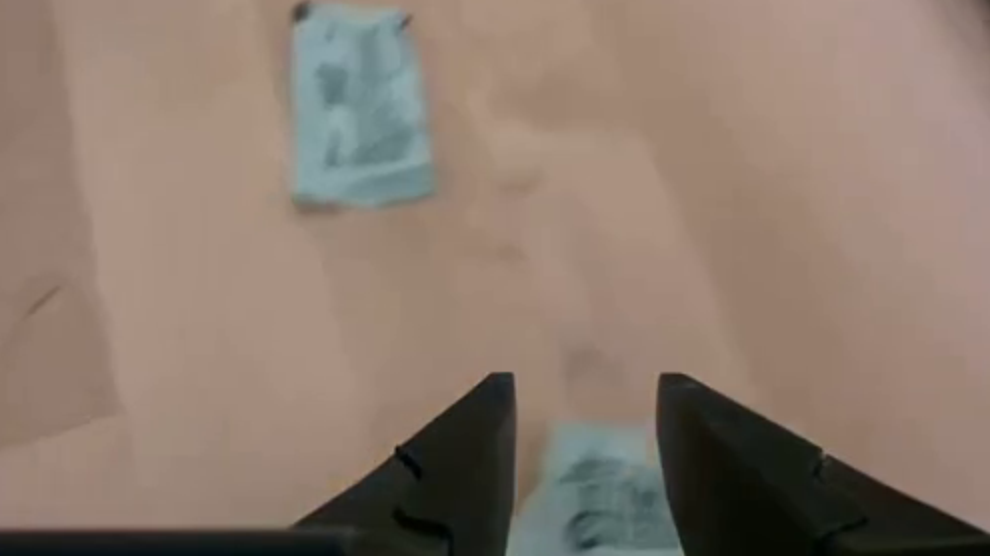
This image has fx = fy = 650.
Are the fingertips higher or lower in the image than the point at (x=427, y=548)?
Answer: Higher.
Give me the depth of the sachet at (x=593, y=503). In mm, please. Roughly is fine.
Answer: 146 millimetres.
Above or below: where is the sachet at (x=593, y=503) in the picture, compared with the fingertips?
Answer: Below.
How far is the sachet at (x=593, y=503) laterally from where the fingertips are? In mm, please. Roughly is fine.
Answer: Right 5 millimetres.
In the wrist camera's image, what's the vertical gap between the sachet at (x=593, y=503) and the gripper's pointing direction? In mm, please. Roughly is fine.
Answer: Down 40 millimetres.
